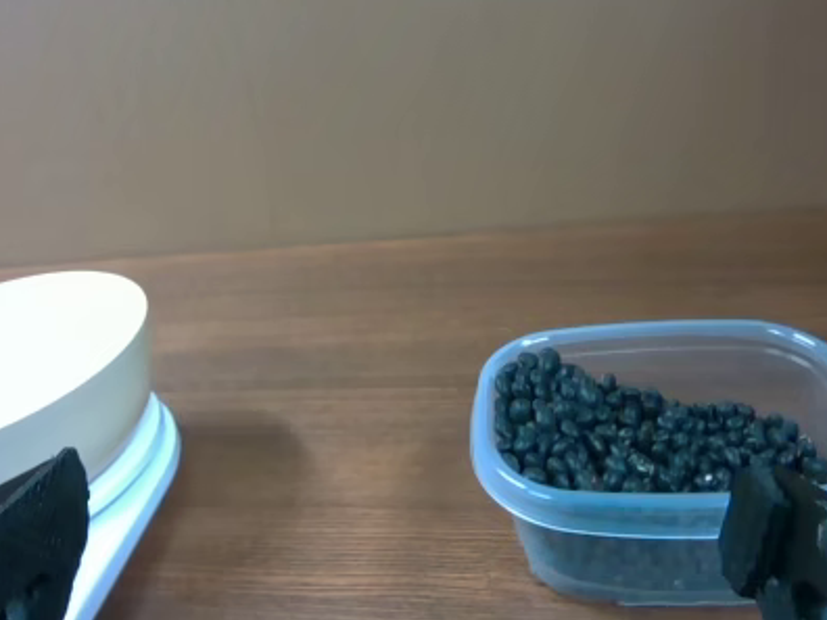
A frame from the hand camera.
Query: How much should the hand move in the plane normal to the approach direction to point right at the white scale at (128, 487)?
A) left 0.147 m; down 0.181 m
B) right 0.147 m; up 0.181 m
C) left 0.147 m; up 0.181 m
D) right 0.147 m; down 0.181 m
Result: A) left 0.147 m; down 0.181 m
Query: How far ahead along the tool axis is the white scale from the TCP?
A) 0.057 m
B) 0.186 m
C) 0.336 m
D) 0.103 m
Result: B) 0.186 m
